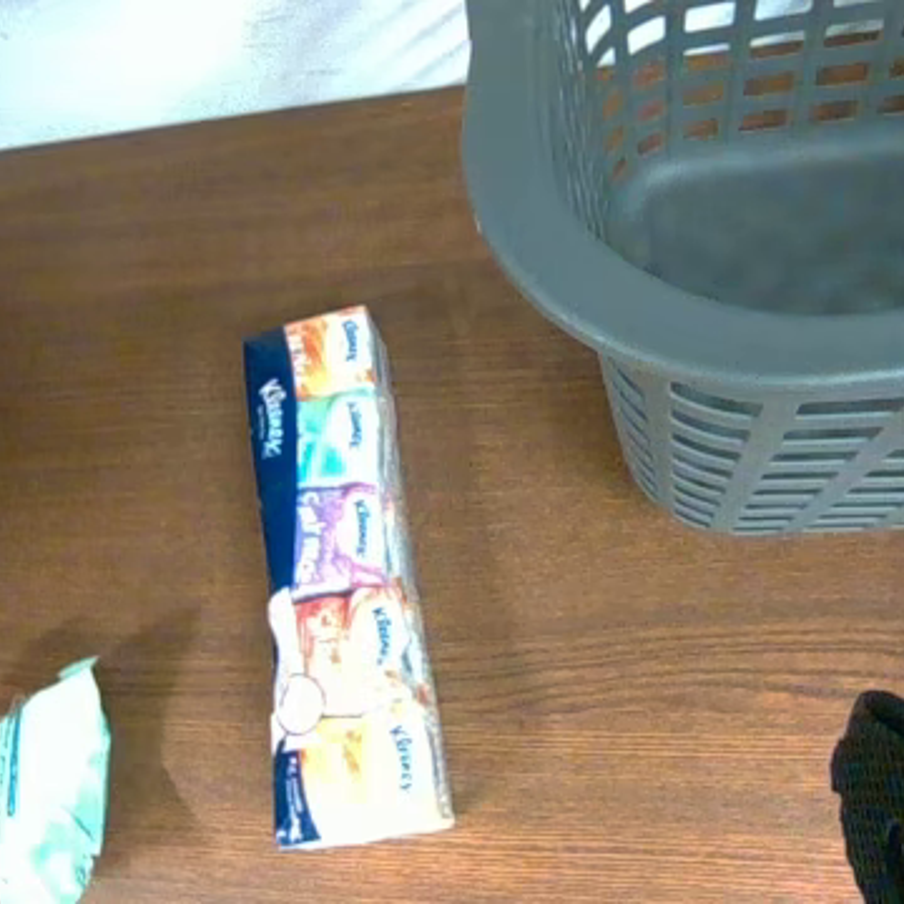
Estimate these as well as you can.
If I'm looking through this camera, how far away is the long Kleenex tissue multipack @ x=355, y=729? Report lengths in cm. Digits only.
35.9
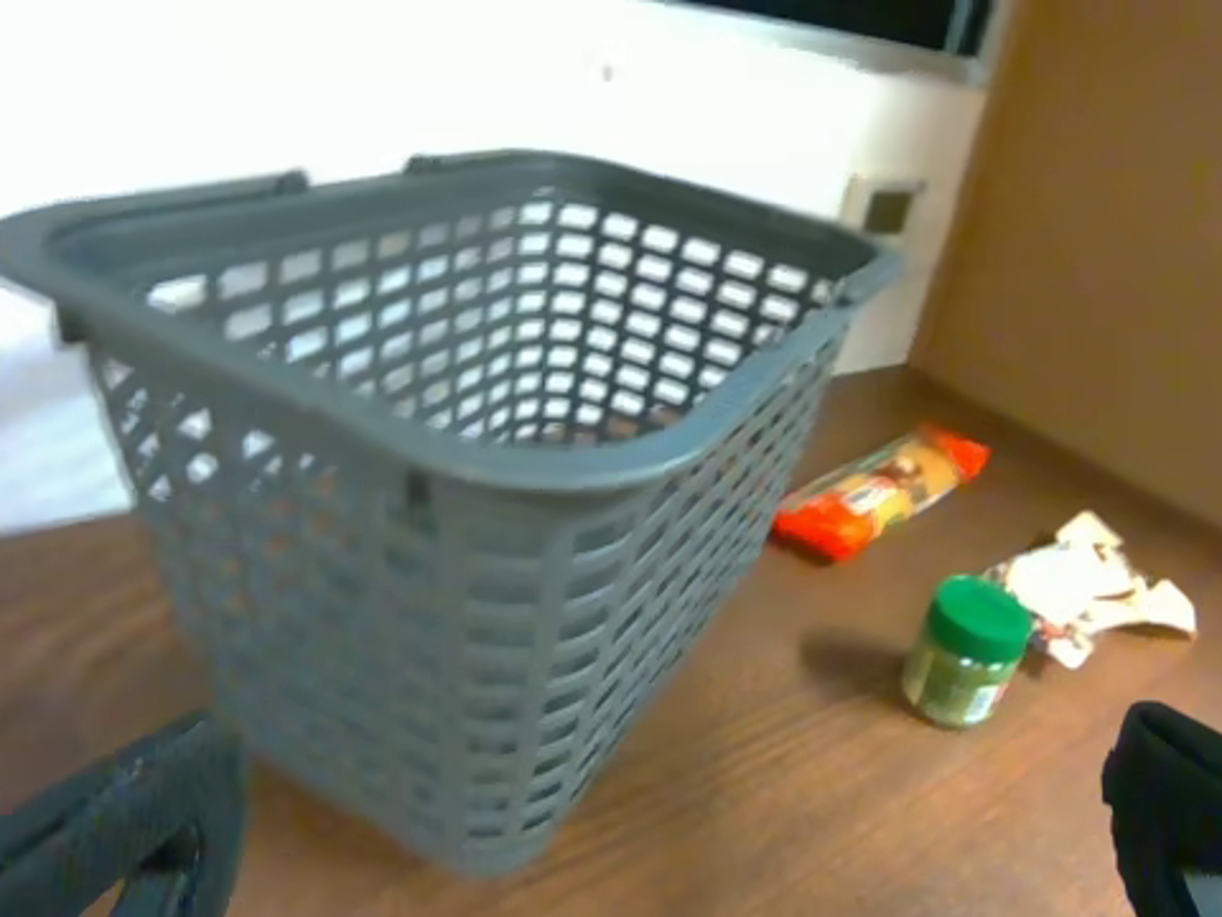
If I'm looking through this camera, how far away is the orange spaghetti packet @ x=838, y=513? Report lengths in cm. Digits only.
72.2
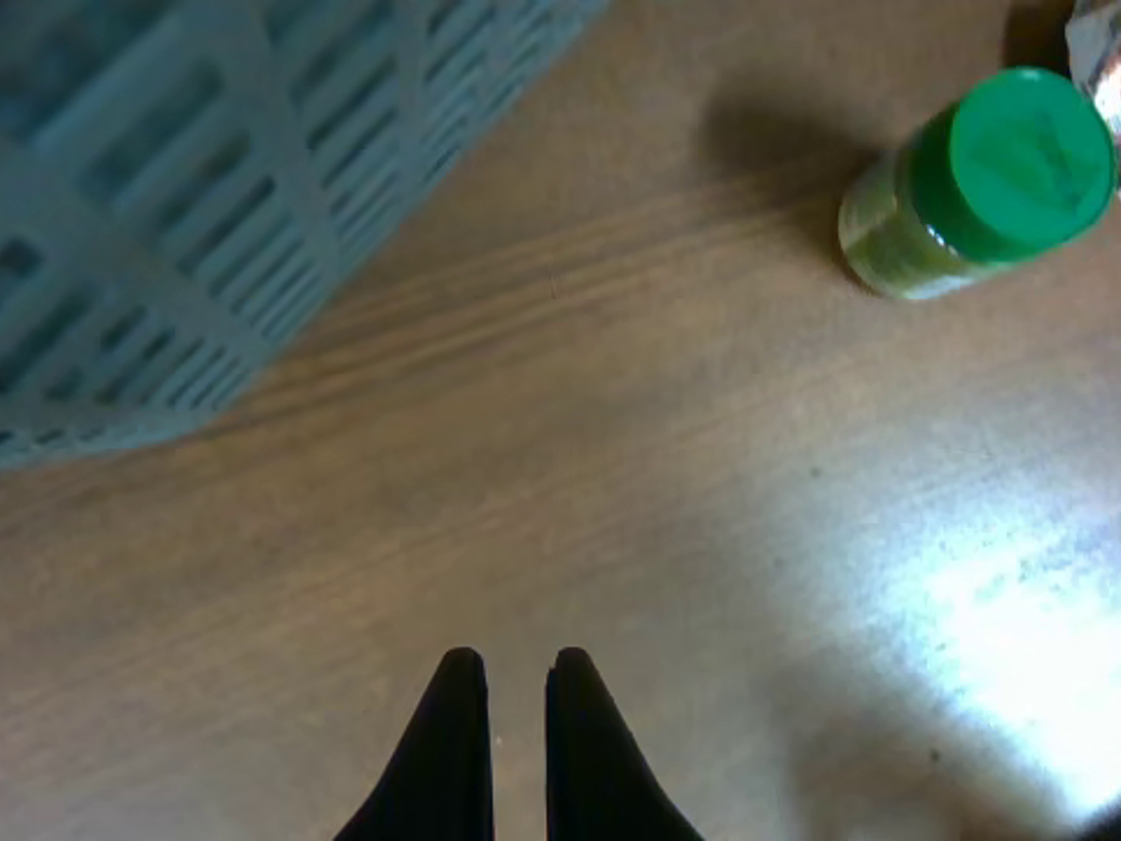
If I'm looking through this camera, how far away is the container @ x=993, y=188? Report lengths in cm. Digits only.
26.5
